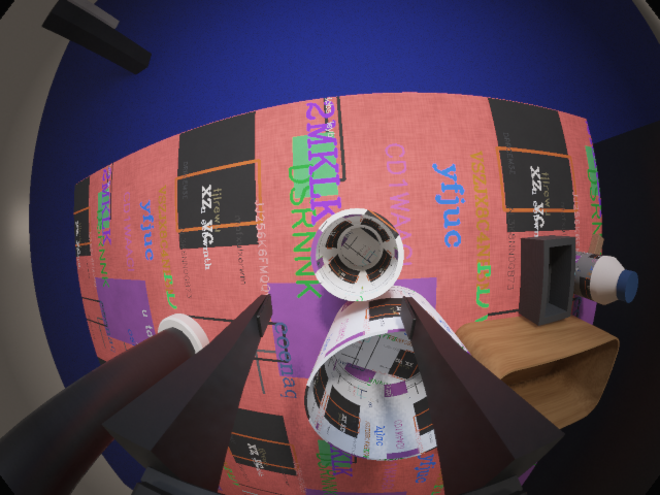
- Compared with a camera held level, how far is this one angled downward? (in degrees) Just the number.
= 80
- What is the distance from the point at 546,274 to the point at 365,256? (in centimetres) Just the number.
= 19.2
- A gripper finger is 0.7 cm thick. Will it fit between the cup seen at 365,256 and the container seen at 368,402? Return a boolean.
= True
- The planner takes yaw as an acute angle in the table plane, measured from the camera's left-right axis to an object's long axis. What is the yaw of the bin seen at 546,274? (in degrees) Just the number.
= 85
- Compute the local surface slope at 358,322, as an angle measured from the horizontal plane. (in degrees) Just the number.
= 90
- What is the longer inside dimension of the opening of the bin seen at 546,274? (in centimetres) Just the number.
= 7.3
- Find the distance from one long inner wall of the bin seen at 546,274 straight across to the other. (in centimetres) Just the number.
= 3.7
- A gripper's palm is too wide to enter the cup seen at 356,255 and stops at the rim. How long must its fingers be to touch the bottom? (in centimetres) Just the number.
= 8.1
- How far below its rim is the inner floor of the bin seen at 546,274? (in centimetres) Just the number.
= 3.7
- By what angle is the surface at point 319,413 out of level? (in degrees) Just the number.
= 90
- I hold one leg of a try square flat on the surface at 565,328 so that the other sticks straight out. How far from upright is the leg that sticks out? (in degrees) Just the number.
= 90
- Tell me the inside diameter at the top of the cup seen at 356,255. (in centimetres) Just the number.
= 5.7
